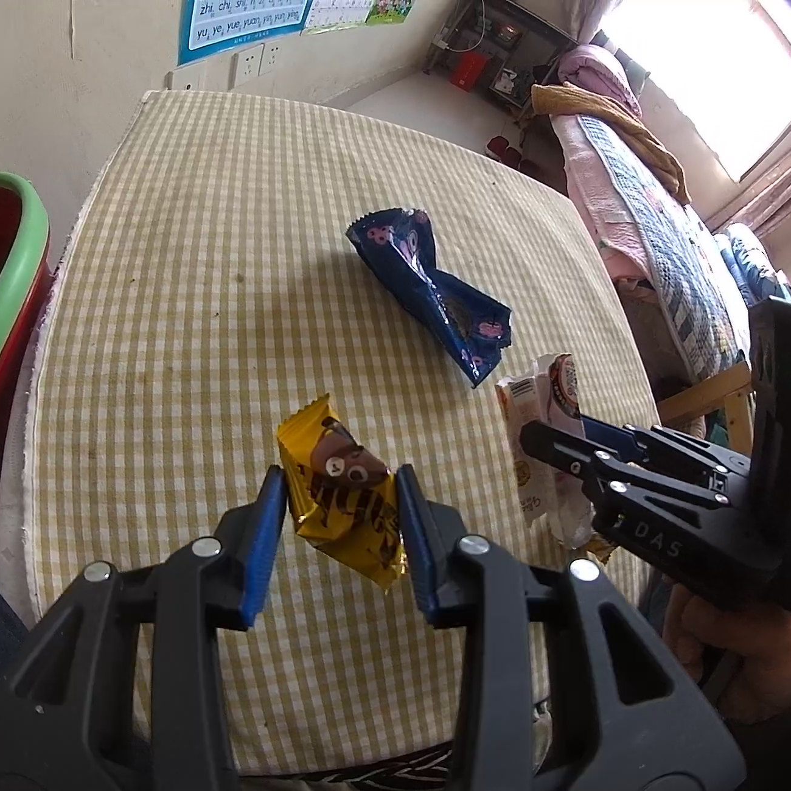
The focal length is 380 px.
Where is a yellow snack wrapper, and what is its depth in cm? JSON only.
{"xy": [345, 518], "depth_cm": 11.6}
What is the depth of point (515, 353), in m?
0.257
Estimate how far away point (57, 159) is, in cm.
31.9
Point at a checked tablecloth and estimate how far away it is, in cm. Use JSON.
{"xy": [236, 256], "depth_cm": 21.7}
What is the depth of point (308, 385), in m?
0.200
